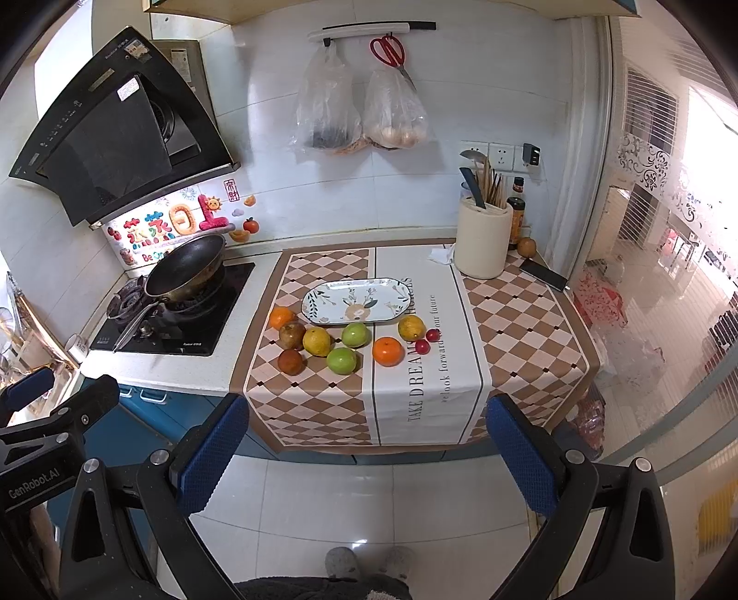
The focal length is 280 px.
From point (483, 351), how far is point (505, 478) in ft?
2.820

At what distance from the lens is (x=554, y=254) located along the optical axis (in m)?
0.798

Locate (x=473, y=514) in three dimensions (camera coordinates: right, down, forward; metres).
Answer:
(0.455, 0.856, 0.928)

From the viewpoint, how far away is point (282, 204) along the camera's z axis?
2.852 feet

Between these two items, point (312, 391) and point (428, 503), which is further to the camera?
point (428, 503)

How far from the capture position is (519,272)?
0.781 meters

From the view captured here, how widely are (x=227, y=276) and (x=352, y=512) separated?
3.512 feet

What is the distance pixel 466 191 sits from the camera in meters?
0.745

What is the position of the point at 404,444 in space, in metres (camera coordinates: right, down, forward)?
(0.106, 0.370, 0.741)

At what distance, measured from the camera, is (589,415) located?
0.860 m

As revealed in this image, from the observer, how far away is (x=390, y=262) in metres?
0.866

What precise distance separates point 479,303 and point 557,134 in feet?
2.081

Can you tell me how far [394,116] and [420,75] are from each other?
173mm

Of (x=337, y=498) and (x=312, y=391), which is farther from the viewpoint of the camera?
(x=337, y=498)

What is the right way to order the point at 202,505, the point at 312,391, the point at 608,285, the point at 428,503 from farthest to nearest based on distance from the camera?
the point at 428,503, the point at 608,285, the point at 312,391, the point at 202,505

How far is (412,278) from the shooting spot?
80.3cm

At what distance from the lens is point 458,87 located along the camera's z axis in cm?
57.3

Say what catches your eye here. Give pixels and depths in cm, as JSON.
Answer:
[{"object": "empty oval floral plate", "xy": [355, 300], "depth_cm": 74.8}, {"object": "phone", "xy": [542, 274], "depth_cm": 75.0}]
